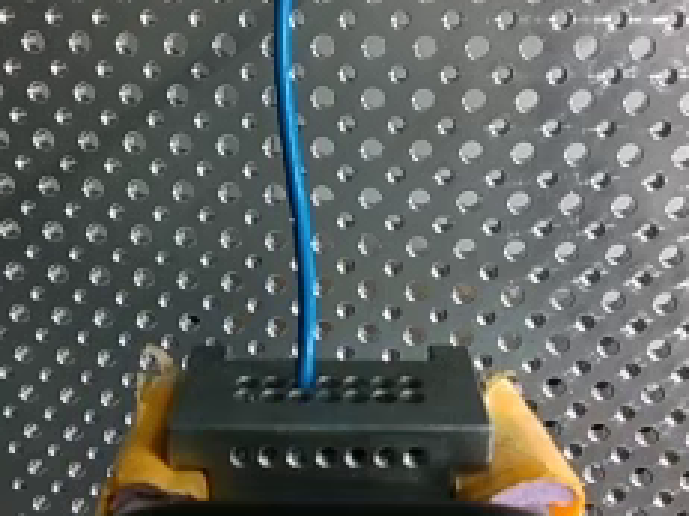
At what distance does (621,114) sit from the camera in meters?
0.351

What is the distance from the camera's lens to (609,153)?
356mm

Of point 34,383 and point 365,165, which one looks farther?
point 34,383

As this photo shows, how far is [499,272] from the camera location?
0.375m

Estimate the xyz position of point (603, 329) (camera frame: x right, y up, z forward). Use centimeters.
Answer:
(10.8, -3.0, 37.7)

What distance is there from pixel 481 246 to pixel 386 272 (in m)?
0.041

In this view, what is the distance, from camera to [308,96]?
14.27 inches

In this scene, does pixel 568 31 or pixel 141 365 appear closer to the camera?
pixel 568 31

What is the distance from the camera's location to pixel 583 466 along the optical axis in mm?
398

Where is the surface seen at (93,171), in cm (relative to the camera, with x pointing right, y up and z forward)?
(-10.7, 3.7, 38.2)

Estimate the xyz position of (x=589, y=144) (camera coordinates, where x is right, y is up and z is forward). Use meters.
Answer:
(0.095, 0.044, 0.356)

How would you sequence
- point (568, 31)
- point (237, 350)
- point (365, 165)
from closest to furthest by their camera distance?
1. point (568, 31)
2. point (365, 165)
3. point (237, 350)

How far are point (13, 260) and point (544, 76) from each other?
0.791ft

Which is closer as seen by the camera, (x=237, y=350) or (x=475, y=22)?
(x=475, y=22)

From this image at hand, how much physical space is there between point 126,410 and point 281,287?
9.8 cm

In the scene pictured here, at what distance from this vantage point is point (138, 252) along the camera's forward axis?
391 millimetres

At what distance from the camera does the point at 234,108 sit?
1.204 feet

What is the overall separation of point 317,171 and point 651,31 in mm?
137

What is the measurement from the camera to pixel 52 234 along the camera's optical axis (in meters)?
0.393

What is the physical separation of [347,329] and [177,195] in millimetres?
93

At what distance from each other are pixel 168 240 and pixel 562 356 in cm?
17.6

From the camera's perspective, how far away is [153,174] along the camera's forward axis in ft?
1.244

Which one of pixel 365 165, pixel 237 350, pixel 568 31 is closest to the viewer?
pixel 568 31
